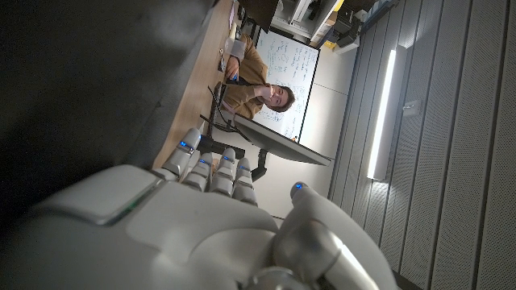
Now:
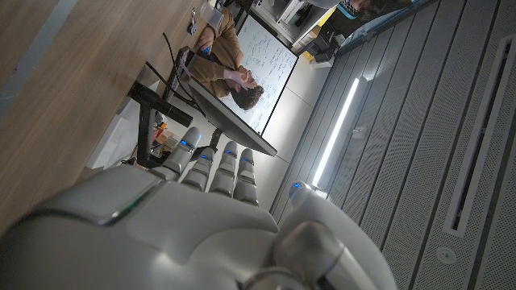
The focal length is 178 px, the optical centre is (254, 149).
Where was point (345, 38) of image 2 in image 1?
[367, 11]
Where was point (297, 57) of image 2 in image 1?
[318, 50]
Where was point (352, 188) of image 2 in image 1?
[419, 172]
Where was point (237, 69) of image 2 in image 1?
[264, 83]
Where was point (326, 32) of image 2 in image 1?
[344, 14]
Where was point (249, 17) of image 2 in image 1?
[262, 30]
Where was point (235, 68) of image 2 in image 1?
[263, 81]
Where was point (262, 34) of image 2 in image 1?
[278, 41]
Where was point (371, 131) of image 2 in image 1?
[426, 103]
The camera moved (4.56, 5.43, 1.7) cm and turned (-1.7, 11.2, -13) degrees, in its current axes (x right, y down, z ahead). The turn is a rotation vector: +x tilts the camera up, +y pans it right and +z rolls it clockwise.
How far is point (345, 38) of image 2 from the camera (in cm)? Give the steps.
Match in image 1: (367, 11)
Lens distortion: small, but non-square pixels can throw off triangulation
Depth: about 241.6 cm
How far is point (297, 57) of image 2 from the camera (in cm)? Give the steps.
Match in image 1: (318, 50)
Lens distortion: small, but non-square pixels can throw off triangulation
Depth: about 223.2 cm
